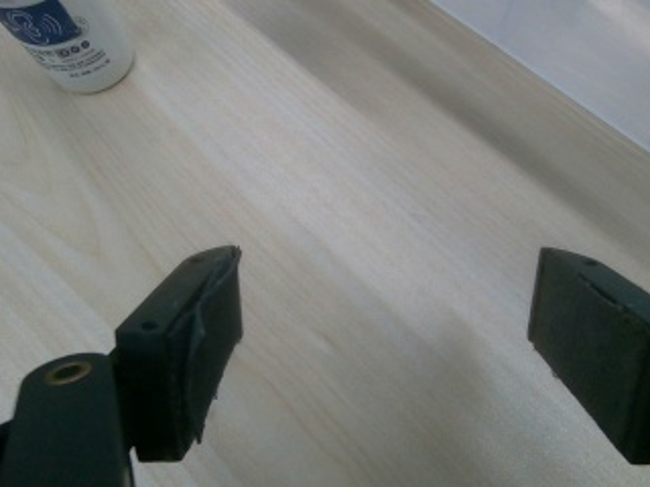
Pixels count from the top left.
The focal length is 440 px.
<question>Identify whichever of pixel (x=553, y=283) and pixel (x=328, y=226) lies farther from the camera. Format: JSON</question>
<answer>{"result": "pixel (x=328, y=226)"}</answer>
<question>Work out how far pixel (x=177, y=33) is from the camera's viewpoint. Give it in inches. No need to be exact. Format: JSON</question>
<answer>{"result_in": 7}</answer>
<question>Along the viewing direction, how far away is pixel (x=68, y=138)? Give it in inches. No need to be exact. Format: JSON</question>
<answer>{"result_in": 6}</answer>
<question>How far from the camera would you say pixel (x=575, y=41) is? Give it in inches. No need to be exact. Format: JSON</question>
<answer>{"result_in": 6}</answer>
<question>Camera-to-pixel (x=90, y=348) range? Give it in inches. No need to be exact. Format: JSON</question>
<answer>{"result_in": 5}</answer>
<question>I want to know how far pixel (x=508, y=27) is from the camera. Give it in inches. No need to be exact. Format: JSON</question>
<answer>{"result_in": 7}</answer>
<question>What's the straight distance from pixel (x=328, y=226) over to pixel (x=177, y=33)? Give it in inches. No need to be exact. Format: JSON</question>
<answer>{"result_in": 4}</answer>
